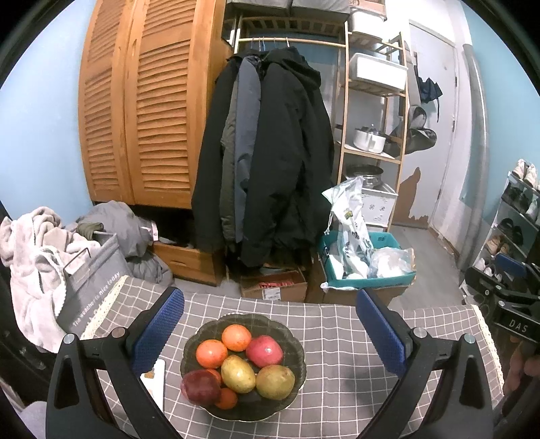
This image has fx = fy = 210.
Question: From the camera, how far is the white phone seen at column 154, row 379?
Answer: 29.2 centimeters

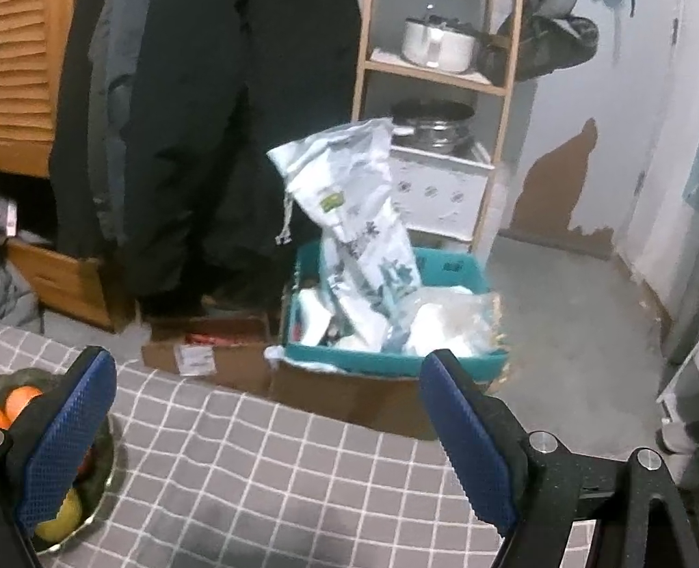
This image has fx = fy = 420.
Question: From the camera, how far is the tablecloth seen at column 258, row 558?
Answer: 33.6 centimeters

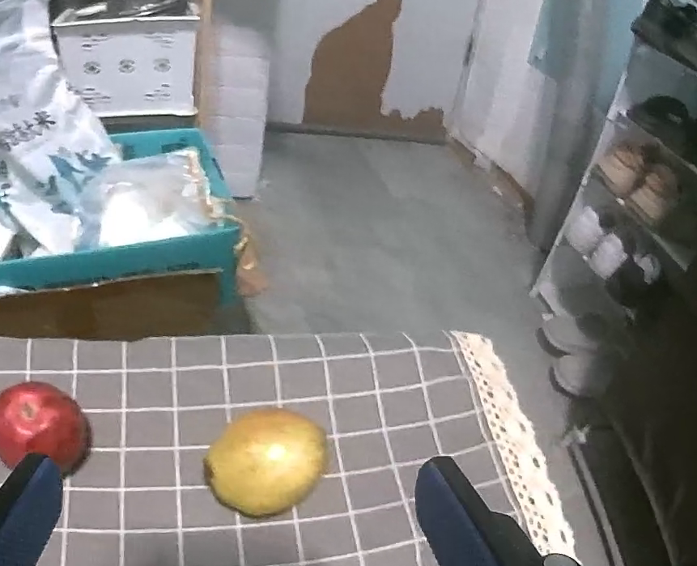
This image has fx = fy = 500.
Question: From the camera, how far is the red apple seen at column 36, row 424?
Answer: 26.3 centimeters

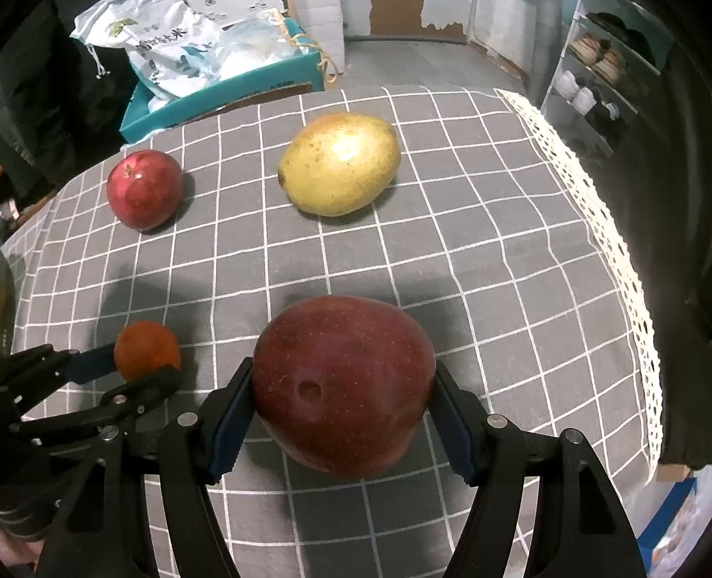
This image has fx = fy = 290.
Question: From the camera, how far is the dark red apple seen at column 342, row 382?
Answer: 7.7 centimeters

